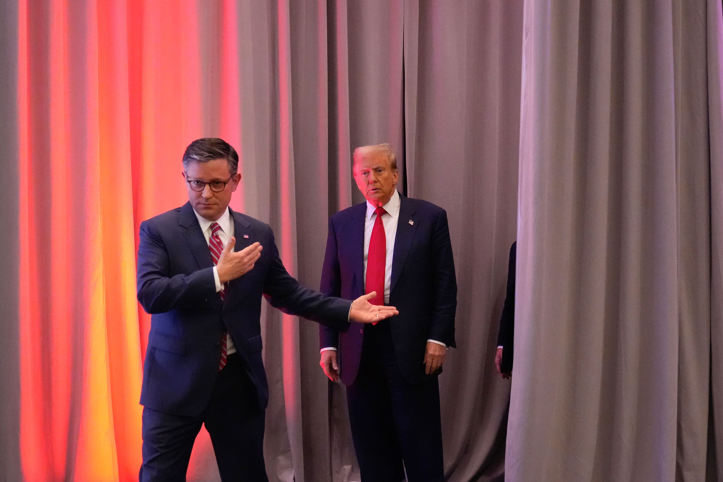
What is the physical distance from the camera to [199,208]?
1.93 meters

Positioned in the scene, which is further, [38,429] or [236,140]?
[236,140]

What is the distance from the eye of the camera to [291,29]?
3.22m

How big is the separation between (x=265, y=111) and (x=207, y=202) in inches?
49.9

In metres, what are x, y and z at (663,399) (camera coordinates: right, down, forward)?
(1.10, 0.58, 2.08)

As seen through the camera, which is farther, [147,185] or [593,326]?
[147,185]

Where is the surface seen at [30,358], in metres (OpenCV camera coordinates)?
(-1.43, 0.51, 2.47)

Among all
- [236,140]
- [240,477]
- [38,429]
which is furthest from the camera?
[236,140]

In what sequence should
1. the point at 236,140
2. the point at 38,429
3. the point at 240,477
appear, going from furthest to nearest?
the point at 236,140, the point at 38,429, the point at 240,477

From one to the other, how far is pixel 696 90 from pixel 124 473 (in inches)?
120

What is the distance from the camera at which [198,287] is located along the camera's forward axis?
1.74 m

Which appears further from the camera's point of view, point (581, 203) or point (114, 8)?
point (114, 8)

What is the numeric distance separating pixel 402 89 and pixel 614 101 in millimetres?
1446

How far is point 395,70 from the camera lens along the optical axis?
11.1 ft

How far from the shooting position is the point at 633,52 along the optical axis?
213 cm

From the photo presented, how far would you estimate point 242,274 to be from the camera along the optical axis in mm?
1807

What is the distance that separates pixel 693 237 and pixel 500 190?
1.29 meters

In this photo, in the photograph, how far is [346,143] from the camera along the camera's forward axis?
3270 millimetres

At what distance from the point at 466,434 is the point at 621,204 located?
1698mm

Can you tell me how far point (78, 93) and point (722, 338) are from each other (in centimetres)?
289

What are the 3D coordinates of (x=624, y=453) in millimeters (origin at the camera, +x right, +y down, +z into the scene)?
(967, 780, 2094)

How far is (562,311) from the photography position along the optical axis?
2.04 meters

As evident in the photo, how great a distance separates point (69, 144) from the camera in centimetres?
260
